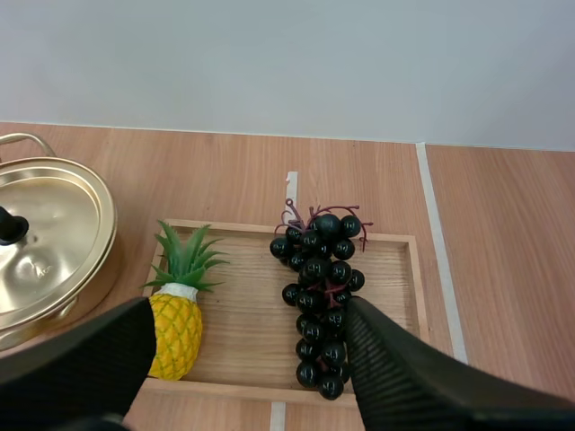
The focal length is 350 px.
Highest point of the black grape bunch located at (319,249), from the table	72 millimetres
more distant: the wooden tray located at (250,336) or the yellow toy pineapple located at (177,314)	the wooden tray
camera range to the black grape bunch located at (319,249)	306 millimetres
